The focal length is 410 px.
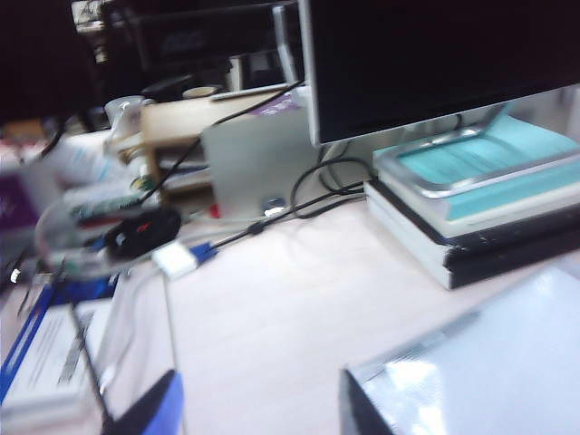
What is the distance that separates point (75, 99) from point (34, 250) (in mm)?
218

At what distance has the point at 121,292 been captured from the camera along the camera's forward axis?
1.696 ft

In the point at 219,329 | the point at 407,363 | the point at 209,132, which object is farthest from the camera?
the point at 209,132

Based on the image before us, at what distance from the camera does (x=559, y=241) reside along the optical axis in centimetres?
51.9

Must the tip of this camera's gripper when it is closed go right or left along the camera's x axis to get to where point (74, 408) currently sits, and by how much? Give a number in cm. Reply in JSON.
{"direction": "left", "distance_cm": 19.7}

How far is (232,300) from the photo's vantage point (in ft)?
1.655

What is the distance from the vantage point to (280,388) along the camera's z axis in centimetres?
39.7

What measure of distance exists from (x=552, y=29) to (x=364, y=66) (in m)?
0.248

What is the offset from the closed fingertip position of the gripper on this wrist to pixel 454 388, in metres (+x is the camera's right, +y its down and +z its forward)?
(0.154, 0.119, 0.287)

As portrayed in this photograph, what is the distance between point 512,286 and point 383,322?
0.164 meters

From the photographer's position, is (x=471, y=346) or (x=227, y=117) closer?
(x=471, y=346)

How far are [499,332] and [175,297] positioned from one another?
0.375m

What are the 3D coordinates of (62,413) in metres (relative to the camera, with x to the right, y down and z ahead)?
(-0.216, 0.180, 0.379)

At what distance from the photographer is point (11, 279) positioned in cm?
55.1

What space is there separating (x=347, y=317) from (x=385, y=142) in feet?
0.972

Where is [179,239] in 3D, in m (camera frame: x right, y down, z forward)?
(-0.174, 0.031, 0.609)

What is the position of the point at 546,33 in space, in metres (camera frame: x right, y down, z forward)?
(0.290, -0.216, 0.481)

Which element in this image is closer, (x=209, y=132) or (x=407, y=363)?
(x=407, y=363)

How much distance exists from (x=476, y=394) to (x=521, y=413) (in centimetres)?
3.8

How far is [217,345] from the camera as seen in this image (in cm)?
44.7

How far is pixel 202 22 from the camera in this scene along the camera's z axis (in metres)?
0.646

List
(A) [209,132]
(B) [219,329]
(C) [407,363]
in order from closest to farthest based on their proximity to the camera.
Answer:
(C) [407,363]
(B) [219,329]
(A) [209,132]

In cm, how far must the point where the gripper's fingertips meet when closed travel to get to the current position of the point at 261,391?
32.7

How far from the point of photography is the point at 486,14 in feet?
1.441

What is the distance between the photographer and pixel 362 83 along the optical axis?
42.6 cm

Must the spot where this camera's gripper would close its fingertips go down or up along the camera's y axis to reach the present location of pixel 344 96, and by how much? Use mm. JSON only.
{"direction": "up", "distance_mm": 164}

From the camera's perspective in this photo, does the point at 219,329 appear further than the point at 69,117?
No
